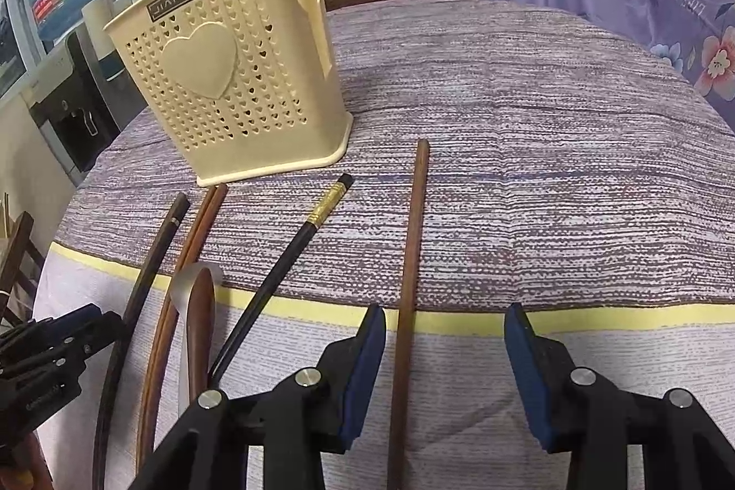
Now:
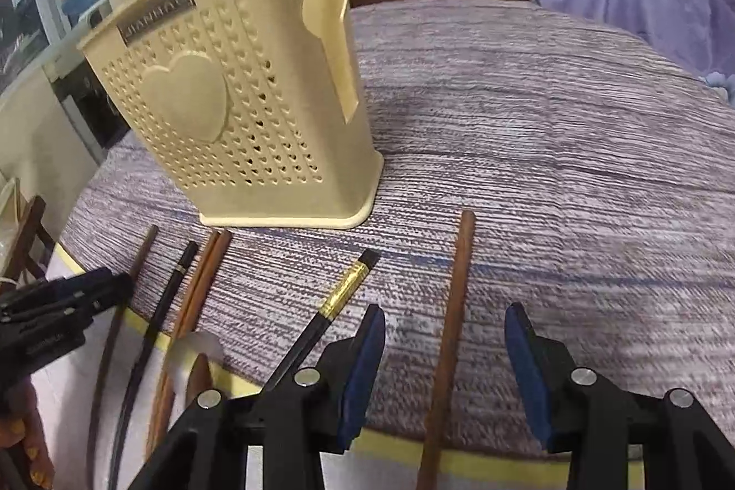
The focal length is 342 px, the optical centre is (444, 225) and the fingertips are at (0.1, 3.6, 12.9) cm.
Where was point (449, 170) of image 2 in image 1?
[406, 117]
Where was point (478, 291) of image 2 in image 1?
[435, 192]
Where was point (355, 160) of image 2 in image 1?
[331, 108]
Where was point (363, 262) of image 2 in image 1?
[341, 182]
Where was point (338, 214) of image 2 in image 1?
[318, 155]
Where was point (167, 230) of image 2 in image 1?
[166, 198]
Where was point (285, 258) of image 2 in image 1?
[275, 194]
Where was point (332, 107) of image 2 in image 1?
[315, 62]
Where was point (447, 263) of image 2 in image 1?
[409, 177]
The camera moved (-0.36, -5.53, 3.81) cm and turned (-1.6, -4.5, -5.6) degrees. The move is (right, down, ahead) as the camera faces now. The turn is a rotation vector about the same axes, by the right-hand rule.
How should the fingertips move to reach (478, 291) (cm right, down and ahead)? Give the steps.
Match in image 1: (435, 192)
Lens distortion: small
Corrected for the turn = (435, 192) rotated by (1.6, 4.5, 5.6) degrees = (466, 183)
Disparity in y = 183 - 291 = -108 px
Pixels from centre = 183 - 225 = -42 px
Depth = (focal length · move down - pixels from centre · move ahead) / disparity = (342 · (-5.53) - (-42) · 3.81) / (-108) = (-1891.26 - (-160.02)) / (-108) = -1731.24 / (-108) = 16.0 cm
Right of the camera = (x - centre x) · depth / focal length = (478 - 444) · 16.0 / 342 = 1.6 cm
Down from the camera = (y - centre y) · depth / focal length = (291 - 225) · 16.0 / 342 = 3.1 cm
Offset = (right, down, depth) - fingertips = (1.6, 3.1, 16.0) - (0.1, 3.6, 12.9) = (1.5, -0.5, 3.1) cm
Between the fingers? no
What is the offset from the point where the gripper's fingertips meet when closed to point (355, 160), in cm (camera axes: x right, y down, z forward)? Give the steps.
Match in image 1: (331, 108)
Lens distortion: too large to triangulate
Depth ≈ 17.1 cm
Right of the camera ≈ -4.6 cm
Down from the camera ≈ -3.3 cm
Offset = (right, down, depth) - fingertips = (-4.6, -3.3, 17.1) - (0.1, 3.6, 12.9) = (-4.7, -6.9, 4.2) cm
Between the fingers? no
